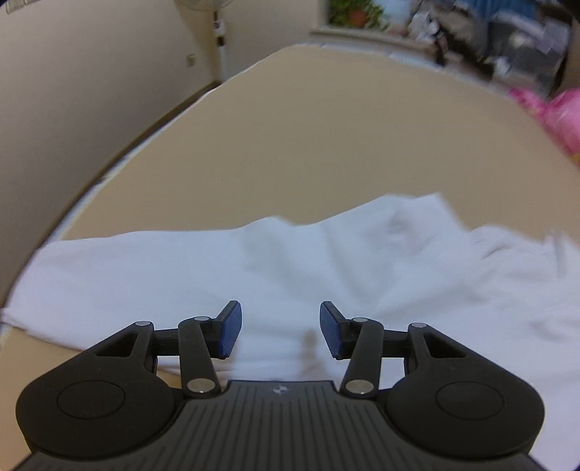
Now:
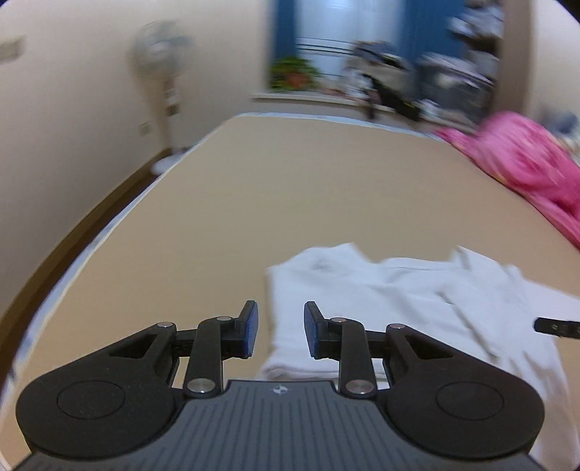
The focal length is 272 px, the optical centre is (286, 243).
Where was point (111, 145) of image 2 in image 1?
[148, 76]
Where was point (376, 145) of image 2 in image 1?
[451, 88]
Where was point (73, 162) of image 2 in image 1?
[105, 94]
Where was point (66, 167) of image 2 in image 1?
[96, 100]
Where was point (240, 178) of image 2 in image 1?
[286, 96]
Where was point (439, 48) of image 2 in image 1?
[511, 9]
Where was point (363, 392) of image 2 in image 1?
on the gripper
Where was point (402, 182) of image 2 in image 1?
[487, 130]
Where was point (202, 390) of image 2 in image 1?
on the gripper
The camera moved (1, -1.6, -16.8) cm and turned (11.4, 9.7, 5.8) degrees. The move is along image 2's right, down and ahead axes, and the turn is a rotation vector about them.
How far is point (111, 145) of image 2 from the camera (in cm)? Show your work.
Same point in image 1: (148, 76)
Lens distortion: too large to triangulate
Estimated depth ≈ 147.4 cm
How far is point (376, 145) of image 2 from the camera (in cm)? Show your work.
Same point in image 1: (451, 88)
Lens distortion: too large to triangulate
Estimated depth ≈ 103.0 cm
